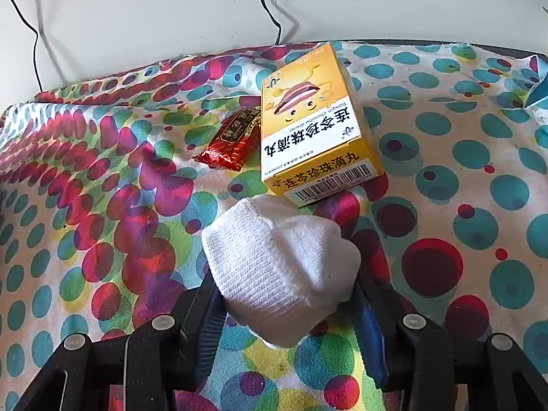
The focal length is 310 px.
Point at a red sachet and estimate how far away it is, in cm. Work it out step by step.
Pixel: (234, 140)
Edge pixels: (220, 125), (253, 151)
Size in the image = √((253 - 220)² + (151 - 125)²) = 42 px
Real size ≈ 2.6 cm
Distance = focal length × real size / size in the image = 310 × 2.6 / 42 = 19.2 cm
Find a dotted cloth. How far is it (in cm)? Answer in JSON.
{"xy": [539, 245], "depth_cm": 11.2}
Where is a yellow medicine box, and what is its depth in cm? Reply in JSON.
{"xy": [314, 124], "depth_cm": 14.0}
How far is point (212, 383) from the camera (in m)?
0.107
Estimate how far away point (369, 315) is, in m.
0.081
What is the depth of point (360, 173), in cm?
13.7
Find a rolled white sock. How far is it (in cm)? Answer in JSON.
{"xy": [283, 265], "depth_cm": 9.2}
